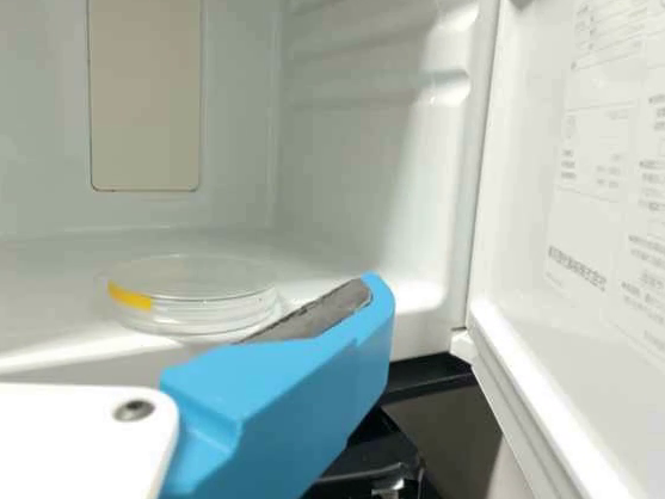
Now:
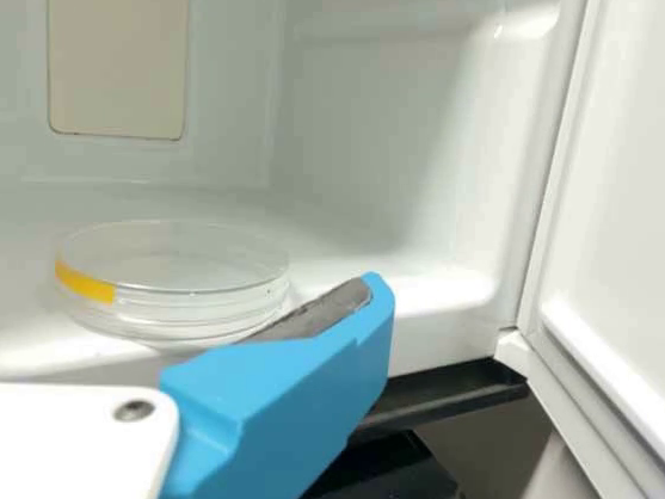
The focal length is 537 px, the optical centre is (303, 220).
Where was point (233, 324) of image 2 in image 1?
[235, 323]
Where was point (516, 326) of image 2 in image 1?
[465, 326]
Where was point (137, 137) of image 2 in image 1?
[162, 191]
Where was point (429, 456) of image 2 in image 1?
[397, 431]
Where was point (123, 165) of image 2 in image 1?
[151, 214]
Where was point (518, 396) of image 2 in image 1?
[469, 383]
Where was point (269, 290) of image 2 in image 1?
[261, 299]
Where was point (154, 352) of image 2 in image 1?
[181, 345]
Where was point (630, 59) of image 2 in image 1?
[518, 119]
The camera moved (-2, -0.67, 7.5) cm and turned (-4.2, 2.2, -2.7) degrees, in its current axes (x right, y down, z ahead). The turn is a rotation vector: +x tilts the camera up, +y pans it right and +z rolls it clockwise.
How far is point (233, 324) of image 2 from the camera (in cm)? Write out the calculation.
Match in image 1: (235, 323)
Lens distortion: small
Without the rotation = (235, 323) rotated by (4.2, -2.2, 2.7) degrees = (211, 279)
Disparity in y = 279 - 324 = -45 px
Pixels from centre = 279 - 220 = 59 px
Depth = (focal length * move down - pixels from centre * move ahead) / disparity = (537 * (-0.67) - 59 * 7.5) / (-45) = (-359.79 - 442.5) / (-45) = -802.29 / (-45) = 17.8 cm
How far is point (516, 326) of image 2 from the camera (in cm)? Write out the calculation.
Match in image 1: (465, 326)
Lens distortion: small
Without the rotation = (465, 326) rotated by (4.2, -2.2, 2.7) degrees = (437, 292)
Disparity in x = 437 - 516 = -79 px
Pixels from centre = 437 - 303 = 134 px
Depth = (focal length * move right - pixels from centre * move ahead) / disparity = (537 * (-2) - 134 * 7.5) / (-79) = (-1074 - 1005) / (-79) = -2079 / (-79) = 26.3 cm
